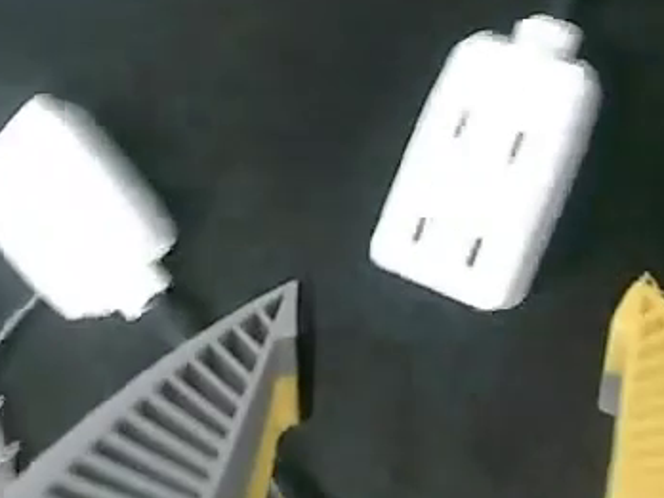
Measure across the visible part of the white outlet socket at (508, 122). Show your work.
True size ≈ 5.3 cm
Opposite edges: (437, 291), (552, 18)
Apparent size = sqrt((552 - 437)^2 + (291 - 18)^2) = 296 px
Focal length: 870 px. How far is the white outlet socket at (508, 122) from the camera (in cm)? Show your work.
Depth = focal length * true size / apparent size = 870 * 5.3 / 296 = 15.6 cm
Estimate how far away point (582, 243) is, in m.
0.18
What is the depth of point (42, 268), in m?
0.21
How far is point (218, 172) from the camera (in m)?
0.22
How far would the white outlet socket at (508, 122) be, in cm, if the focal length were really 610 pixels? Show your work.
Depth = focal length * true size / apparent size = 610 * 5.3 / 296 = 10.9 cm
